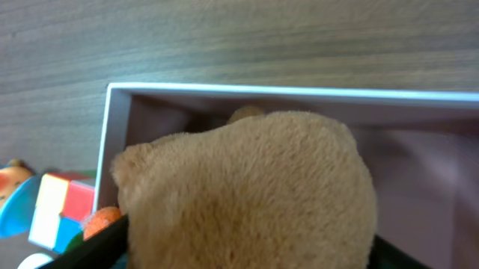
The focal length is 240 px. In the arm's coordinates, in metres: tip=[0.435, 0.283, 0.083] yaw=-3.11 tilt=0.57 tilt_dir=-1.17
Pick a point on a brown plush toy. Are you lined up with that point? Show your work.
Brown plush toy: pixel (247, 196)
Spot straight below the gripper: (236, 222)
Gap right in the picture ≈ 0.011 m
Gap up in the picture ≈ 0.016 m
Picture right, in the arm's axes = (cos(yaw), sin(yaw)) = (cos(-3.11), sin(-3.11)) = (-1.000, -0.032)
Picture up, in the arm's axes = (-sin(yaw), cos(yaw)) = (0.032, -1.000)
Move = gap right × picture right + gap up × picture up = 0.011 × (-1.000, -0.032) + 0.016 × (0.032, -1.000) = (-0.010, -0.016) m
Target = tip + move = (0.435, 0.283) + (-0.010, -0.016) = (0.425, 0.267) m
Length of the move = √((-0.010)² + (-0.016)²) = 0.019 m
Lined up (within 0.02 m)? 0.019 < 0.02, so yes
